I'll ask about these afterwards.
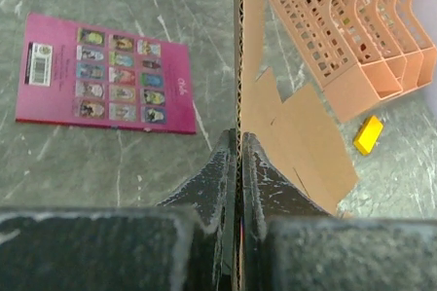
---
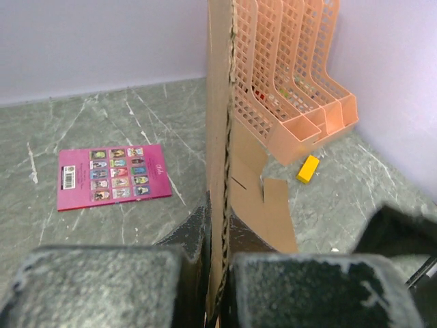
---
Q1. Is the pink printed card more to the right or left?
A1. left

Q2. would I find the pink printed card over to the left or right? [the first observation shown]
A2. left

